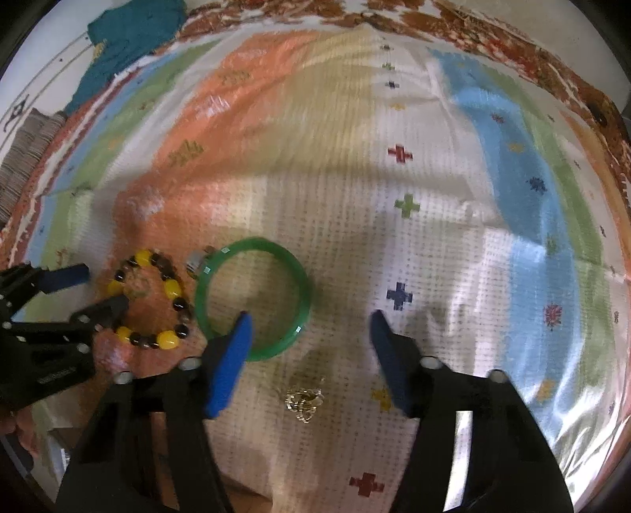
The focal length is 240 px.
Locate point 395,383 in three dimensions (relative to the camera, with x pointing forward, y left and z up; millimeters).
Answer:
(76, -29, -45)

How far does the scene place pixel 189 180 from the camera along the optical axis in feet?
0.527

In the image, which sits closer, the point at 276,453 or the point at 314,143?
the point at 276,453

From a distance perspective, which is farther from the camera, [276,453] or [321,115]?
[321,115]

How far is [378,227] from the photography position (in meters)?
0.143

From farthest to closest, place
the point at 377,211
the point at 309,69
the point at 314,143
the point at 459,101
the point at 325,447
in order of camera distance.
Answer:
the point at 309,69 > the point at 459,101 > the point at 314,143 > the point at 377,211 > the point at 325,447

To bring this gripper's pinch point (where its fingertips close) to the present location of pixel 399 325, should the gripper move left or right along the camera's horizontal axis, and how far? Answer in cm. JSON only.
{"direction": "right", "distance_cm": 4.6}

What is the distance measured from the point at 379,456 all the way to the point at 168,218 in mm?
206

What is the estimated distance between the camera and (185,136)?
0.641 feet

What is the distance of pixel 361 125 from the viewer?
0.178 metres

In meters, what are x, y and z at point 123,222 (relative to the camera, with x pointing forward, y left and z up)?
(0.157, 0.163, 0.031)

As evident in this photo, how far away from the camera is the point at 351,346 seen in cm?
12.4

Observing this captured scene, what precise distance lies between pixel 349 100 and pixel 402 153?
8.1 cm

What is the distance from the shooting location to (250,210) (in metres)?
0.153

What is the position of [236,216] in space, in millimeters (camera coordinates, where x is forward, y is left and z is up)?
(153, 52, 28)

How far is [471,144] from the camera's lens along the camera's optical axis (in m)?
0.170

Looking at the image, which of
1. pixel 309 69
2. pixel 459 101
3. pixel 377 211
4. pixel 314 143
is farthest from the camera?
pixel 309 69

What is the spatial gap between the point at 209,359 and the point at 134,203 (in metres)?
0.153

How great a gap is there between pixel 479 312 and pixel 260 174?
16.7cm

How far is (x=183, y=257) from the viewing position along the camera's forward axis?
15.1 cm

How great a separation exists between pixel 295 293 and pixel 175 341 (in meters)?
0.084

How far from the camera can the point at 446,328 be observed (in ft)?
0.398

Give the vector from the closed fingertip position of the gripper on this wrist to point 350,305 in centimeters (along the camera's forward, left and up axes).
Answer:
(0.3, -1.9, 1.1)

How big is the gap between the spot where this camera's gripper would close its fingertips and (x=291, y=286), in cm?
2.7

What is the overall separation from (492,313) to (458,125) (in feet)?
0.580

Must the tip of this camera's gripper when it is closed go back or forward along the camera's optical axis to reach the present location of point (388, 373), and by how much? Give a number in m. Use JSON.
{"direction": "back", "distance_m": 0.045}

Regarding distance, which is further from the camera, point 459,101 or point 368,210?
point 459,101
